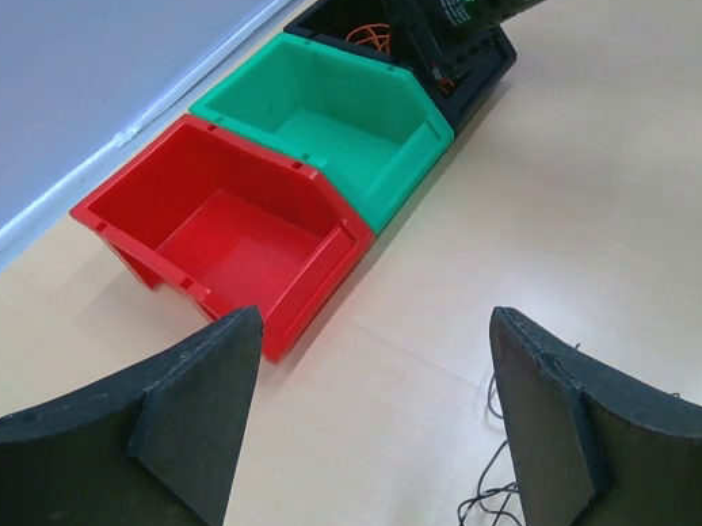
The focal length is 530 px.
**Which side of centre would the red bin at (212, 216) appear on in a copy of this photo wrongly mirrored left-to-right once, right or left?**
right

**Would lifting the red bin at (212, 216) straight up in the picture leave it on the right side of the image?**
no

